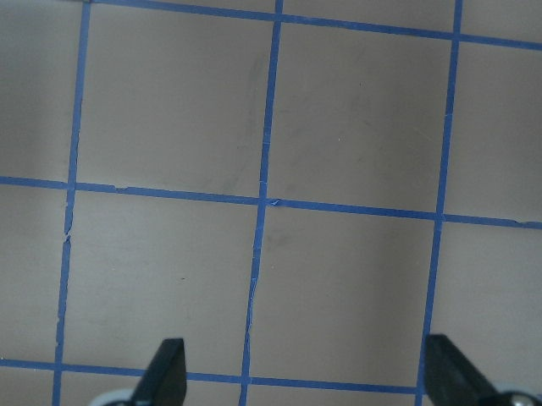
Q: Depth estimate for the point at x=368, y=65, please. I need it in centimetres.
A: 51.0 cm
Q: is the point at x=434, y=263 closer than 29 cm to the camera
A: no
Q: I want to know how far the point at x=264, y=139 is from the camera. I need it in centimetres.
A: 50.9 cm
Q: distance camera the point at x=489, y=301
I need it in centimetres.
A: 53.1 cm
